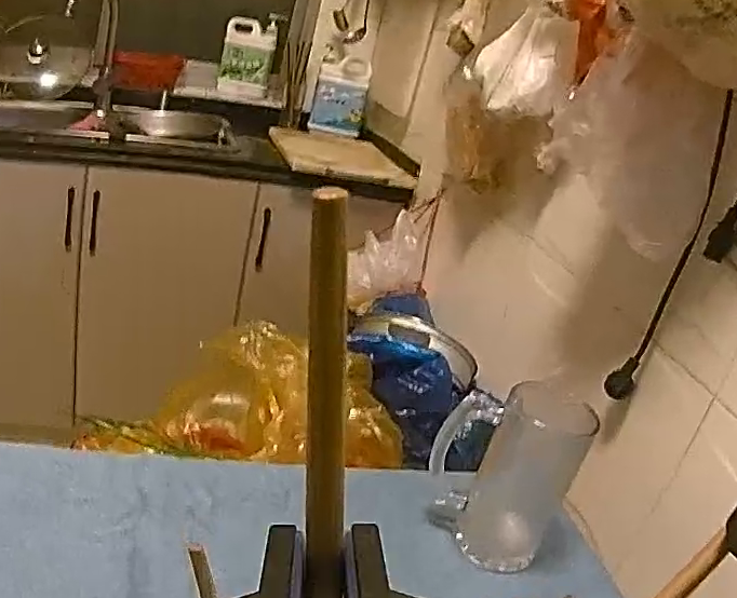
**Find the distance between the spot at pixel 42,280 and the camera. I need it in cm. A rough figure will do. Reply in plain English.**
The estimated depth of the spot at pixel 42,280 from the camera is 135 cm.

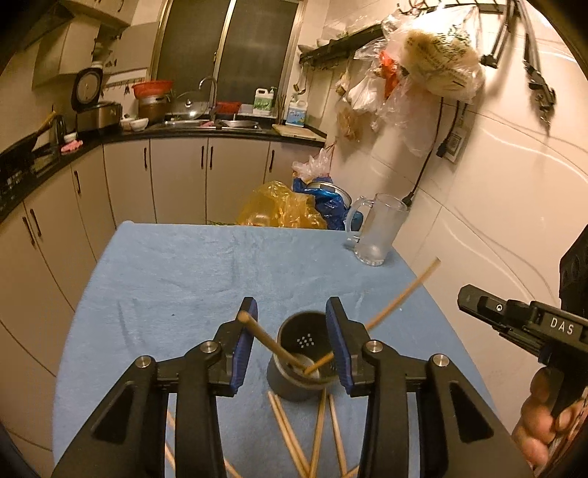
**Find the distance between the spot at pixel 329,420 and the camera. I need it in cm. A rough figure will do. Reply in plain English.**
The estimated depth of the spot at pixel 329,420 from the camera is 22 cm.

